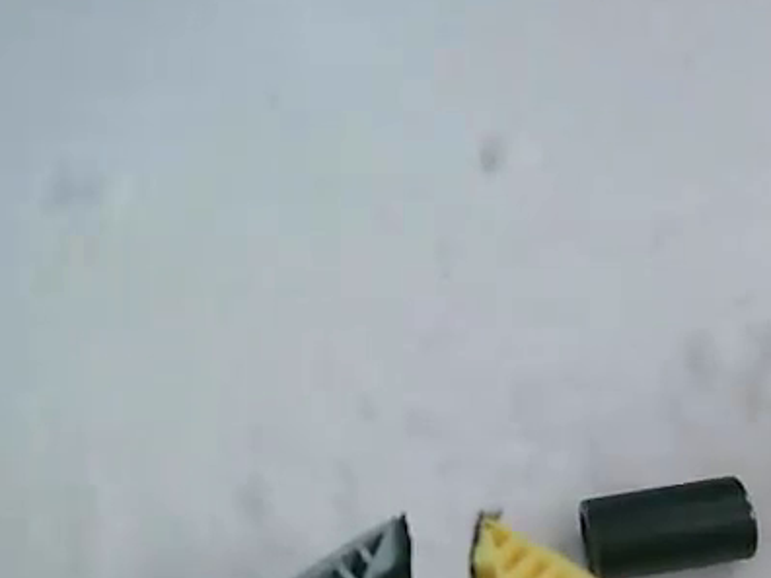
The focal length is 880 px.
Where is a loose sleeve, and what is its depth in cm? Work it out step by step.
Location: (668, 530)
Opposite edges: (582, 543), (755, 515)
Size in the image = √((755 − 582)² + (543 − 515)²) = 175 px
Physical size ≈ 3.5 cm
Depth = focal length × physical size ÷ size in the image = 880 × 3.5 ÷ 175 = 17.6 cm
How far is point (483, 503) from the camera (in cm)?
19.4
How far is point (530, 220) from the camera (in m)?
0.241
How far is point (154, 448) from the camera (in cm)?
20.8
